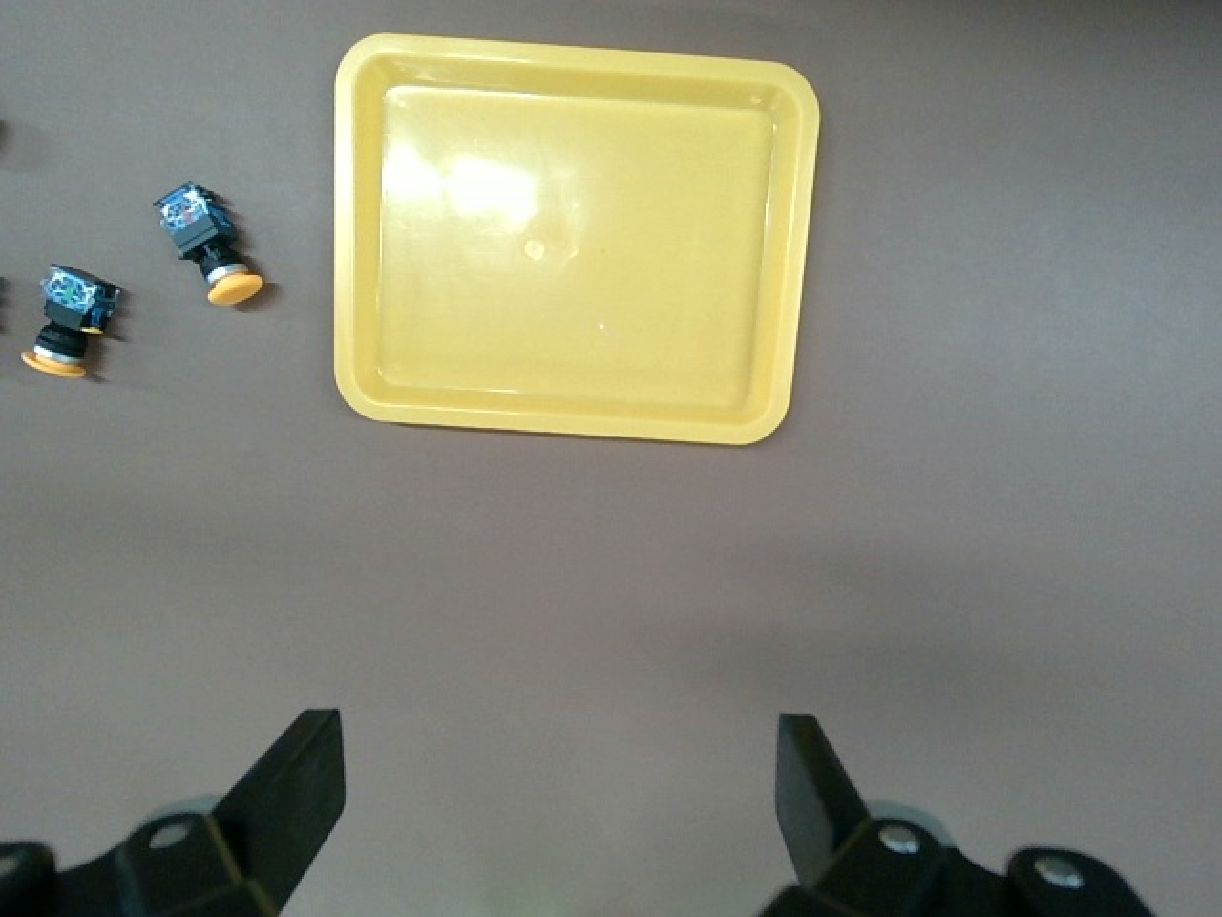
estimated width of the tray (millimeters): 336
the tray camera distance (millimeters): 545
